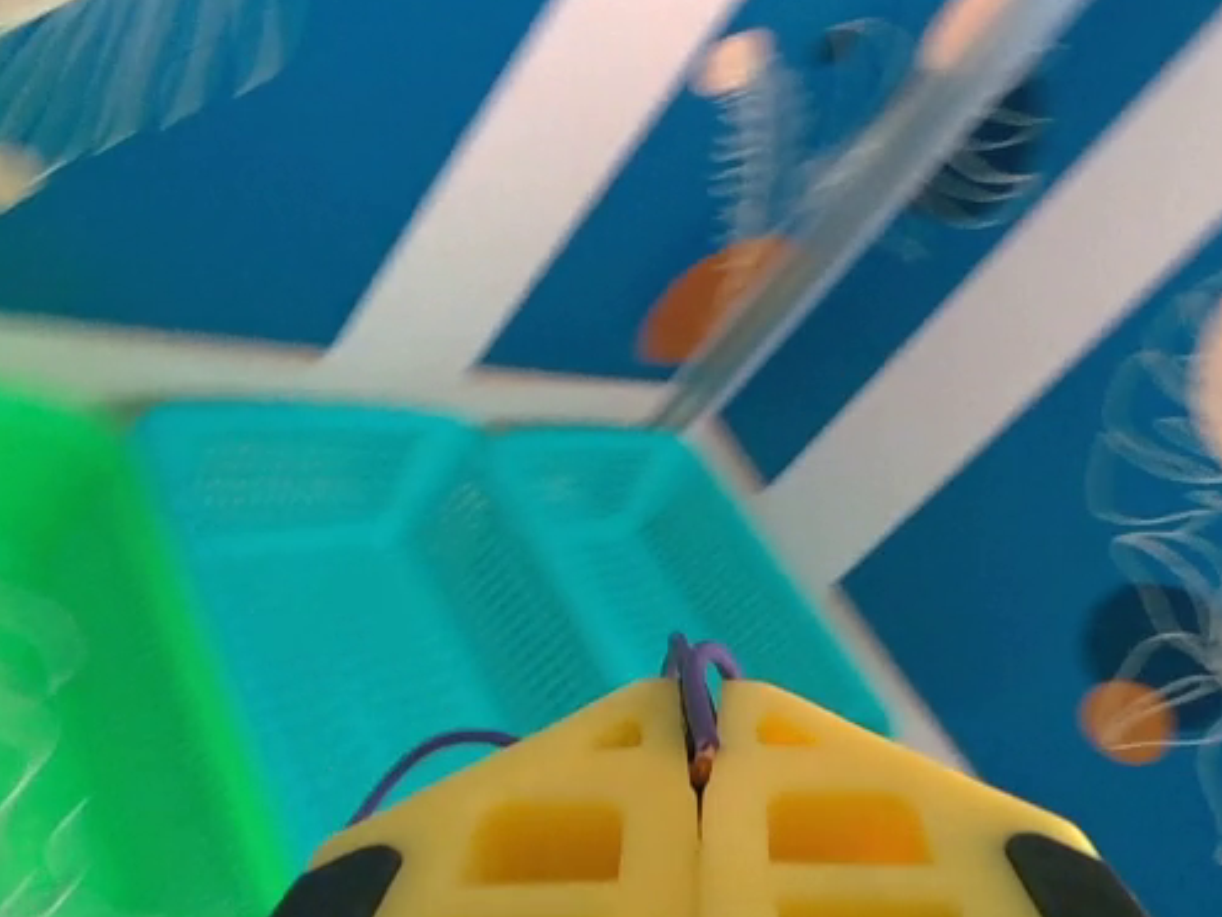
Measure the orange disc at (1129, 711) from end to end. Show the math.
Physical size ~ 6.0 cm
Opposite edges: (1114, 757), (1139, 683)
Size in pixels = sqrt((1139 - 1114)**2 + (757 - 683)**2) = 78 px
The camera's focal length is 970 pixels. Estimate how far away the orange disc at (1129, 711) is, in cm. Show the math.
Distance = focal length * physical size / size in pixels = 970 * 6.0 / 78 = 74.6 cm
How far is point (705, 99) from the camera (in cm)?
69.6
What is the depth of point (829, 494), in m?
0.896
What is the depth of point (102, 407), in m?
0.597
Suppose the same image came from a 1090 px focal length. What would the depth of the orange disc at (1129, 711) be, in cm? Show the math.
Distance = focal length * physical size / size in pixels = 1090 * 6.0 / 78 = 83.8 cm
